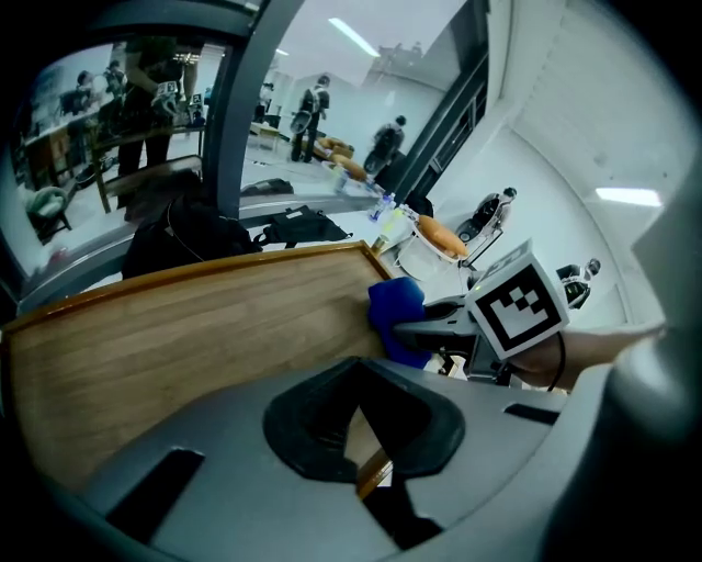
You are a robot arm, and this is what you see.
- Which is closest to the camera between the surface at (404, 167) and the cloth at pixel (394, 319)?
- The cloth at pixel (394, 319).
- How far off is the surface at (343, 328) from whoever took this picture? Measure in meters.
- Around 0.212 m.
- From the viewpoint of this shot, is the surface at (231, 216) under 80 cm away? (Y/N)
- Y.
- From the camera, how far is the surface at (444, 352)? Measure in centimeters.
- Around 16.4 cm.
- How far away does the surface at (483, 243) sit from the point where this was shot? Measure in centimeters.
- Around 252.4 cm.
